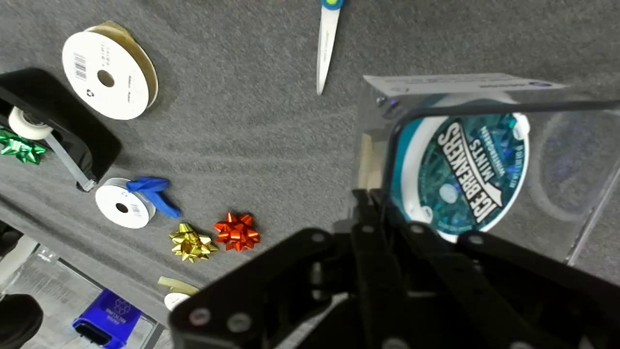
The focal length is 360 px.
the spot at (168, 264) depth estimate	60.9 cm
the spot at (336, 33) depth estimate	33.0 cm
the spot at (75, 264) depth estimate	67.9 cm
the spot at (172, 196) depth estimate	50.4 cm
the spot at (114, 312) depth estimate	157.6 cm
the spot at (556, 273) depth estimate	10.3 cm
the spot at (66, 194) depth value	55.5 cm
